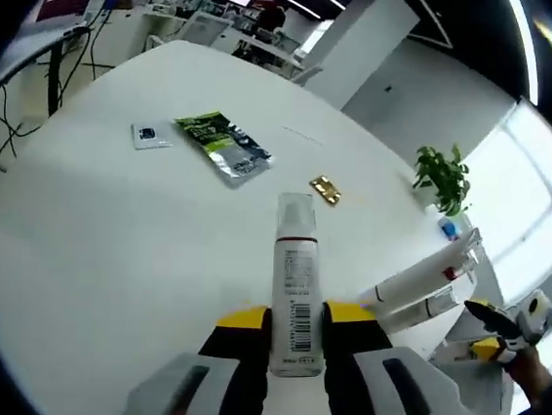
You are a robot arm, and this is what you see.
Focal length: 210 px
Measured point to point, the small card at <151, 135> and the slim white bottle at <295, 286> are 28 cm apart.
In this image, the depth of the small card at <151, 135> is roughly 25 cm.
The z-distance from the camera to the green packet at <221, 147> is 30 cm.
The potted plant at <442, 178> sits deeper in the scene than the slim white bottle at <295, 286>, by 63 cm.
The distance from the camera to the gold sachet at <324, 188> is 39 cm.
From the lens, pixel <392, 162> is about 104 cm away.
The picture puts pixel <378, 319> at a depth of 26 cm.
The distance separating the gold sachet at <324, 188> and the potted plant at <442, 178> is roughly 77 cm.
